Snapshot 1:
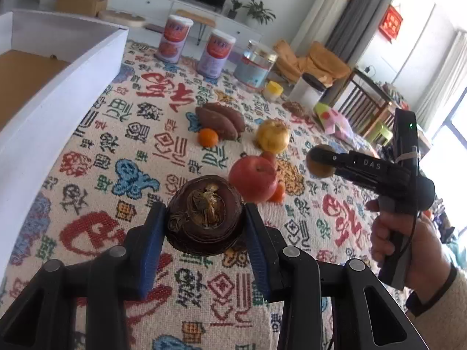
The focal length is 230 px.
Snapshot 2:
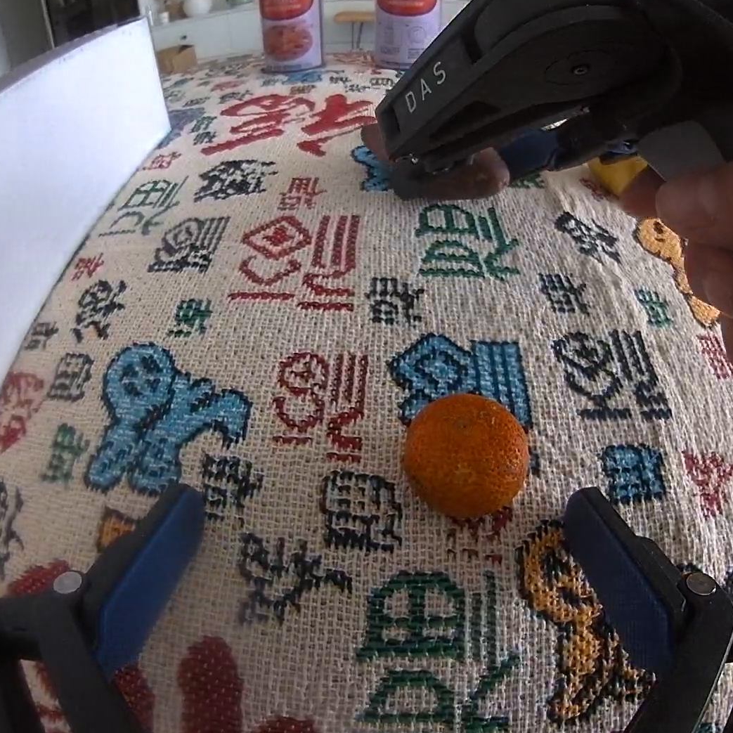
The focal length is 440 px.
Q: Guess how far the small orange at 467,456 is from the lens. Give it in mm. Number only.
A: 97
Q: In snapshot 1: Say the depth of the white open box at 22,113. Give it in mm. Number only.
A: 145
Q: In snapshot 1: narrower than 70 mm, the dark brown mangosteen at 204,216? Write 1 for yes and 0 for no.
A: 1
